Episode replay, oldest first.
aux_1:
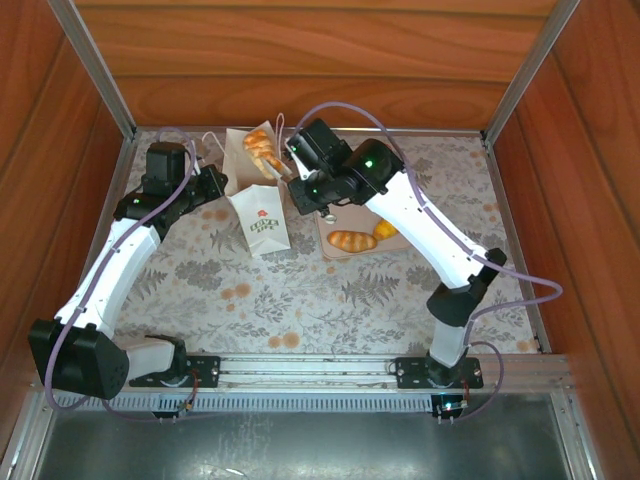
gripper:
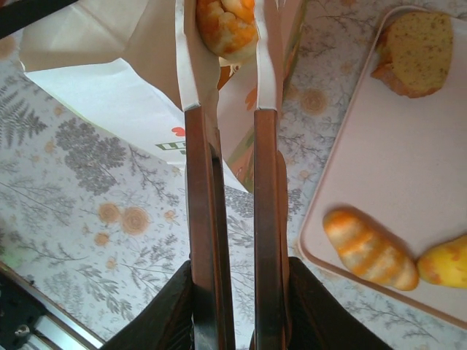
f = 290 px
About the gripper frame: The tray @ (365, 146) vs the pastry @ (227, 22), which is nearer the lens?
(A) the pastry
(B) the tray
(A)
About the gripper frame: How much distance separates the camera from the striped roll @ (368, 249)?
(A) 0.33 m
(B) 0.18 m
(A)
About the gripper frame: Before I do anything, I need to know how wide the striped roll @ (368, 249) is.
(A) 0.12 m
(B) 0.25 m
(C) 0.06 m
(C)
